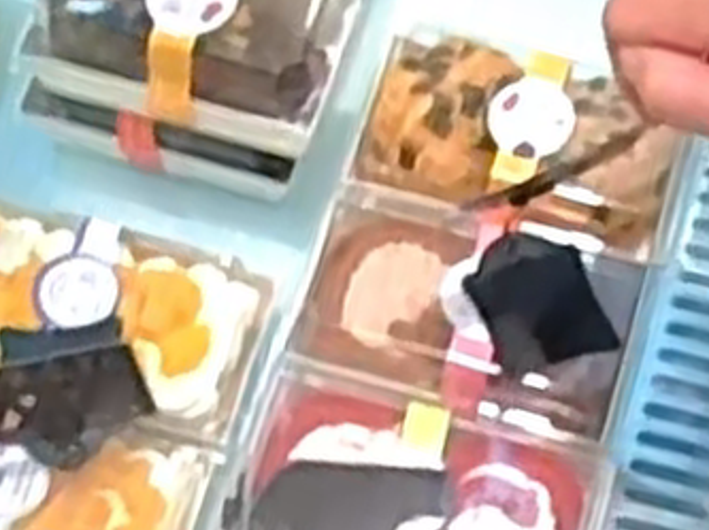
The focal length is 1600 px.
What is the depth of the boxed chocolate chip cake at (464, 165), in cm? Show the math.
Opposite edges: (372, 97), (668, 182)
Physical span ≈ 14.1 cm
Span in the image = √((668 − 372)² + (182 − 97)²) = 308 px
Distance from the camera = focal length × physical span ÷ span in the image = 1600 × 14.1 ÷ 308 = 73.2 cm
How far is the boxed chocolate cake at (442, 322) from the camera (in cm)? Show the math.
Opposite edges: (314, 267), (625, 351)
Physical span ≈ 14.3 cm
Span in the image = √((625 − 314)² + (351 − 267)²) = 322 px
Distance from the camera = focal length × physical span ÷ span in the image = 1600 × 14.3 ÷ 322 = 71.1 cm
